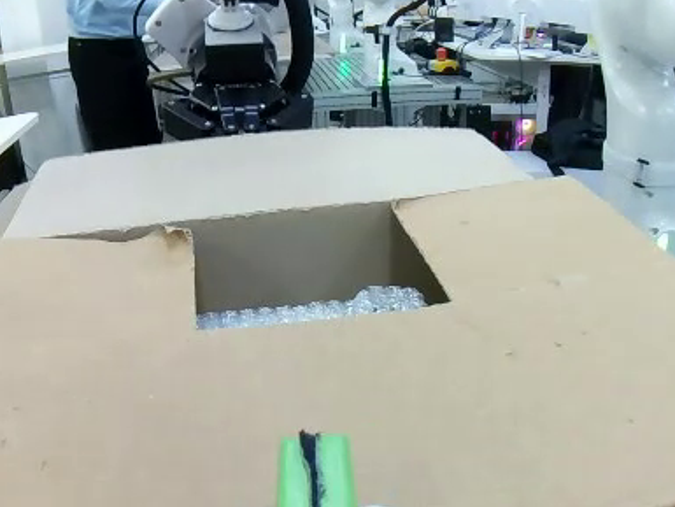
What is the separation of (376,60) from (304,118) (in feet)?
6.763

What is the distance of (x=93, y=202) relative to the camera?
0.370 meters

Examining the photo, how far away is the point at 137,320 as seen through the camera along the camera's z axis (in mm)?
254

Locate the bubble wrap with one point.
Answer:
(318, 306)

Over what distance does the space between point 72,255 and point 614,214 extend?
0.293 metres

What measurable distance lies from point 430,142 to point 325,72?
78.28 inches

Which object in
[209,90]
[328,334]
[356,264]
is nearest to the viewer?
[328,334]

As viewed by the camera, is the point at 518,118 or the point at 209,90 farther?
the point at 518,118

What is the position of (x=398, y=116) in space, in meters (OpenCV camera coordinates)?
(0.230, -0.502, 2.295)

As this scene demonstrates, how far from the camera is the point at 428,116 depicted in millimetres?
2348

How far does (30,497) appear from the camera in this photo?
0.503 ft

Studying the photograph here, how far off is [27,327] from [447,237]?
0.664 feet

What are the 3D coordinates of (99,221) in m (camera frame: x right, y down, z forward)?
(-0.136, -0.019, 0.346)

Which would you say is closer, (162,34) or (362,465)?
(362,465)

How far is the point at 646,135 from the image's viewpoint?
66.4cm

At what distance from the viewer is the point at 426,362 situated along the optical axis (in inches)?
8.47

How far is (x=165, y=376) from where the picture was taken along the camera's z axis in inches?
8.19

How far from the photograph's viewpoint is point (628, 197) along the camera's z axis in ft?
2.297
